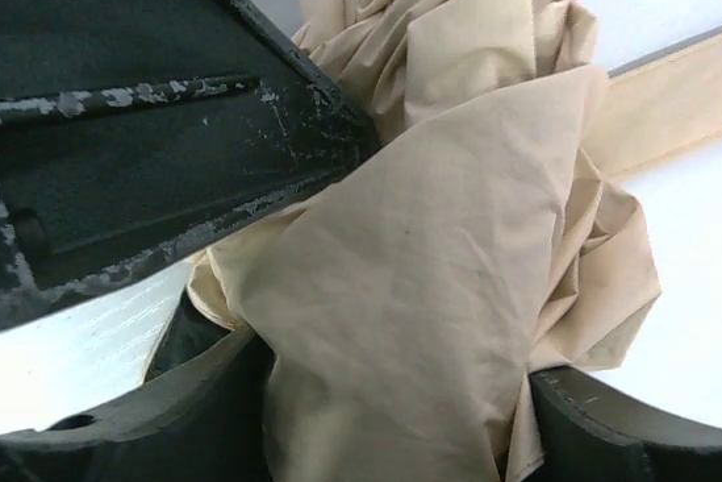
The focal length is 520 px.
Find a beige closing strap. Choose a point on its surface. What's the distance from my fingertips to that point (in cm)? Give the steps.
Where the fingertips would meet: pixel (375, 328), depth ≈ 14.9 cm
Beige closing strap: pixel (688, 95), depth ≈ 16.1 cm
Forward = object depth - fingertip depth = 16.1 - 14.9 = 1.2 cm
Right of the fingertips ≈ 9.9 cm
Down from the fingertips ≈ -7.2 cm
Total distance = √(forward² + right² + down²) = √(1.2² + 9.9² + (-7.2)²) = 12.3 cm
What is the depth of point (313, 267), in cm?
10.2
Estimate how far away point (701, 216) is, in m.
0.170
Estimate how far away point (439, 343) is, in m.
0.099
